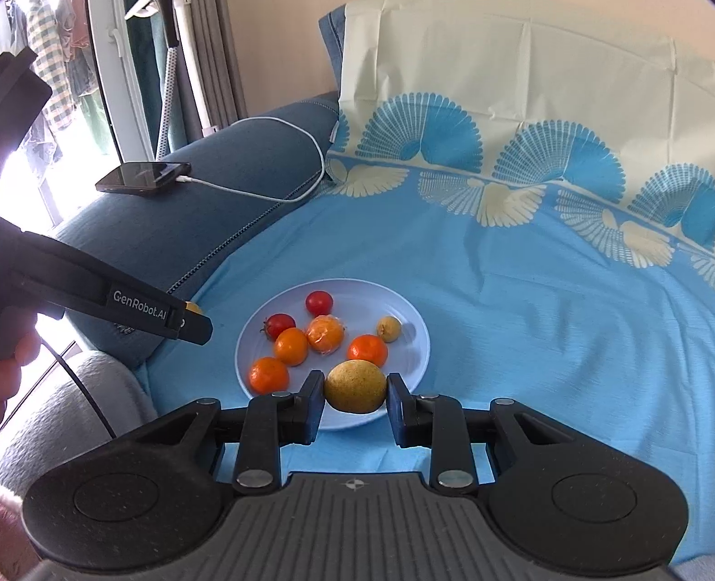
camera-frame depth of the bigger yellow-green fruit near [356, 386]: 12.4 cm
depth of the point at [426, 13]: 50.8 cm
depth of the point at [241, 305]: 42.1 cm
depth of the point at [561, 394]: 28.6 cm
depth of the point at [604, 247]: 45.9 cm
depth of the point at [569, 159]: 52.9 cm
